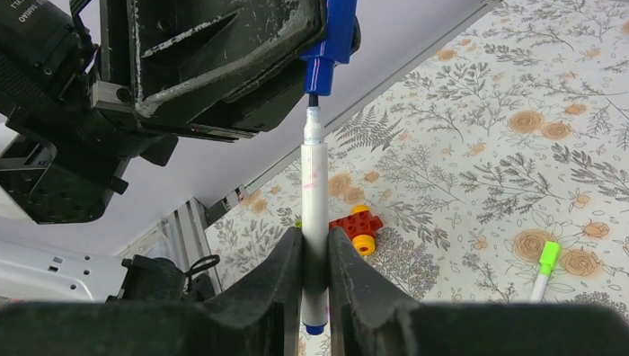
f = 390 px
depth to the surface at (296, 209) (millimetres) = 595
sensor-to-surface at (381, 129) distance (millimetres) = 618
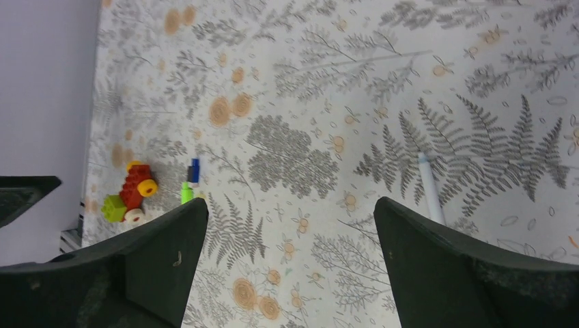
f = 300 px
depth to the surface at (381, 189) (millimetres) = 277
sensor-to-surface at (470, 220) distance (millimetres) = 237
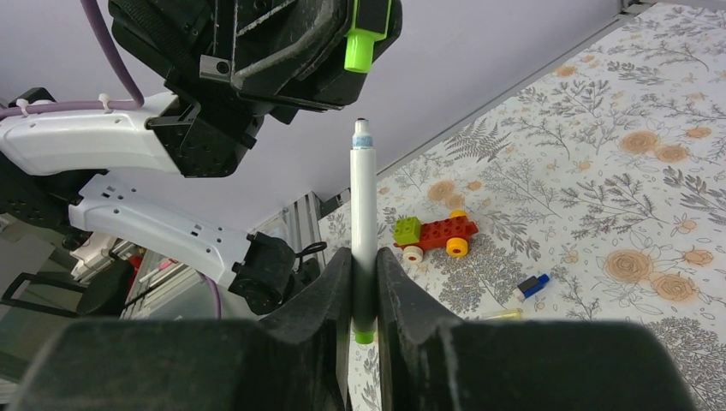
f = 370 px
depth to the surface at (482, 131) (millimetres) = 638
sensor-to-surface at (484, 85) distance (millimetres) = 750
